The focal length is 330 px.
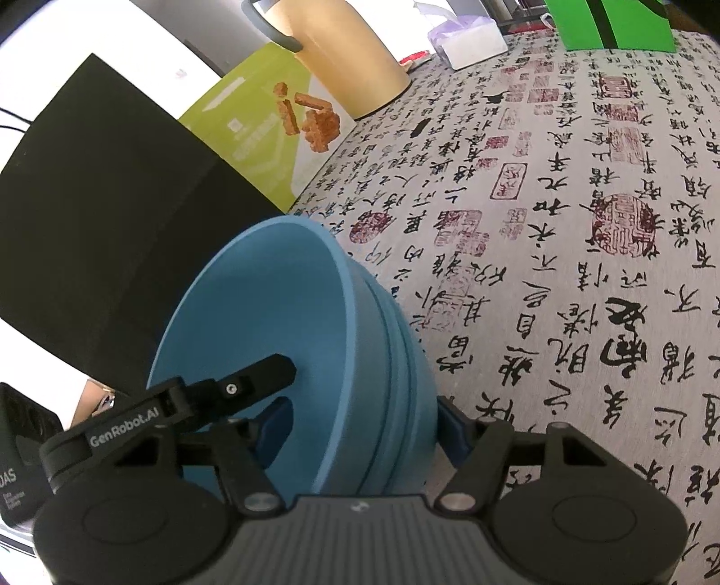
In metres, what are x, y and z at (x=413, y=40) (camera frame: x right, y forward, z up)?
(0.456, 2.101, 2.469)

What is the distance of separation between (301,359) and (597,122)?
316 millimetres

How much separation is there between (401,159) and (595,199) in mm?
226

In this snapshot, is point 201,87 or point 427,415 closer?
point 427,415

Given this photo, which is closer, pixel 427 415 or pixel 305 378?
pixel 427 415

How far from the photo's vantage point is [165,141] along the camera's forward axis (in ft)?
0.839

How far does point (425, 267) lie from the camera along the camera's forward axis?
24.3cm

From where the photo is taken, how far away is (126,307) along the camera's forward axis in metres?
0.271

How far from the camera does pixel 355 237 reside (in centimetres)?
31.6

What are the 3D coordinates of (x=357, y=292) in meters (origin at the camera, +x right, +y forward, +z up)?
(-0.001, 0.089, 0.009)

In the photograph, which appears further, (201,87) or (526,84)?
(201,87)

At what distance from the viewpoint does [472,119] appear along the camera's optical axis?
1.010 ft

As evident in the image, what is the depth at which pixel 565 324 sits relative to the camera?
159 mm

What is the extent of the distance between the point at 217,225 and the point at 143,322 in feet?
0.418

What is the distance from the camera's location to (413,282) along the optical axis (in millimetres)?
243

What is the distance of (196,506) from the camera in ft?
0.167

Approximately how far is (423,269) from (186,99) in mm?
2759
